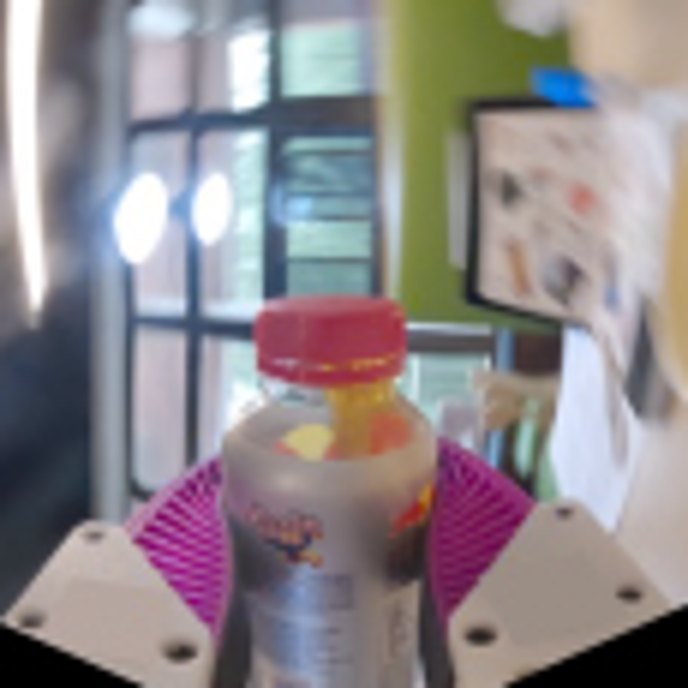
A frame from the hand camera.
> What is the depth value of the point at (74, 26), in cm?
261.7
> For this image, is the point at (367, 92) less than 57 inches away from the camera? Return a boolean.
false
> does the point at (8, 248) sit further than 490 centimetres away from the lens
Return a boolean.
false
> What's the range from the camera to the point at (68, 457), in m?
3.141
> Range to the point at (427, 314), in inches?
49.6
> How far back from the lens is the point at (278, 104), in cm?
292.7
